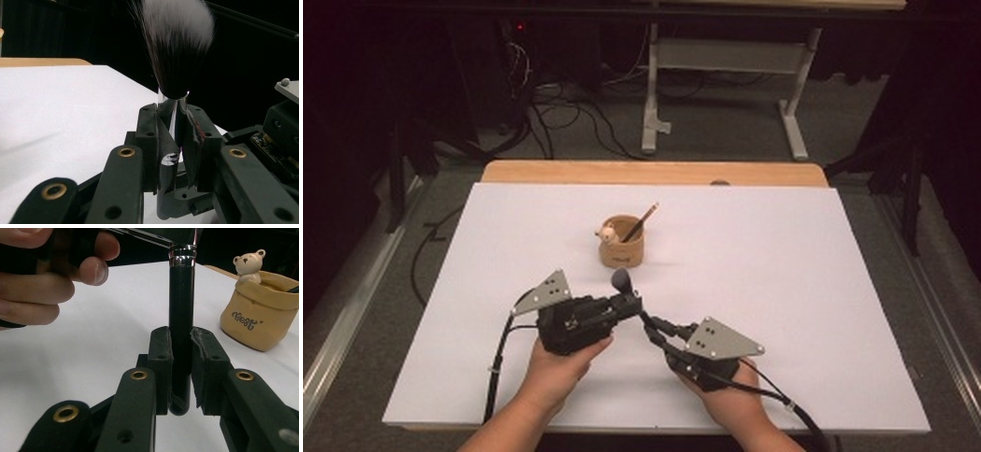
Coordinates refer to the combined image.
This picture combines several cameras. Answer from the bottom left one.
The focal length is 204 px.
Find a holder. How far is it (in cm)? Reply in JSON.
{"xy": [265, 312], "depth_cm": 22.3}
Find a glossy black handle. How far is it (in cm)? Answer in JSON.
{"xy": [181, 330], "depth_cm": 8.7}
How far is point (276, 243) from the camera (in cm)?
131.6
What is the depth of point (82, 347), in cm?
22.3
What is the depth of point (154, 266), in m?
0.499
